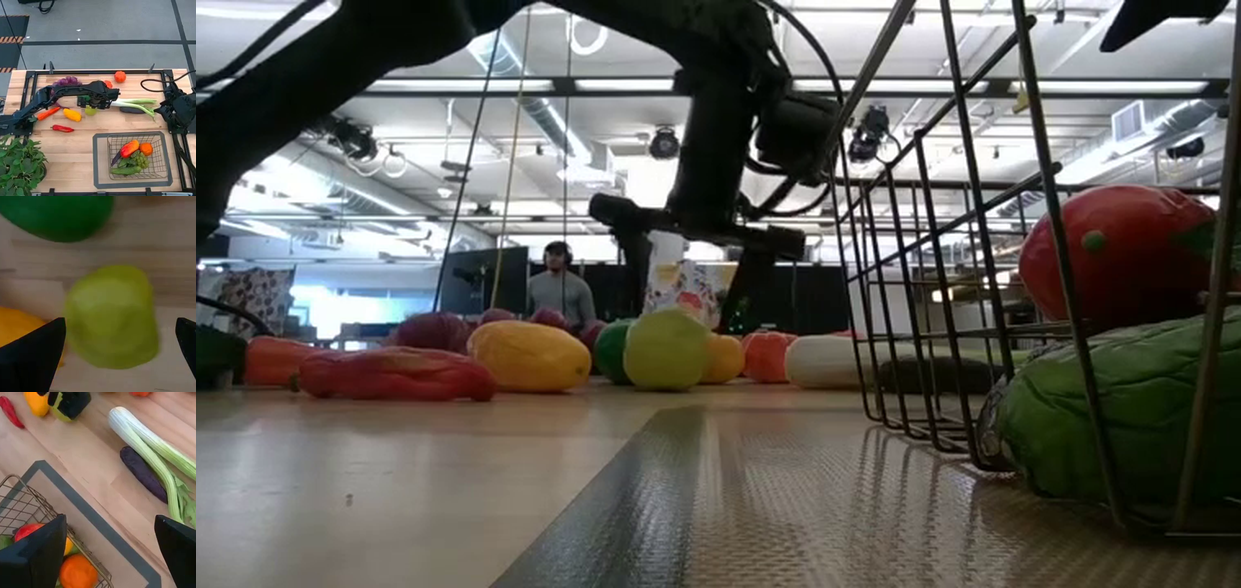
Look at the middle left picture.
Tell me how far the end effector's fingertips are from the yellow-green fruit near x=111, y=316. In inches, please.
~0.4 inches.
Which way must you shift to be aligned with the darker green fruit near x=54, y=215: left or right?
Left.
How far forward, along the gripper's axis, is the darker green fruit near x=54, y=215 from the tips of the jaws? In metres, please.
~0.012 metres.
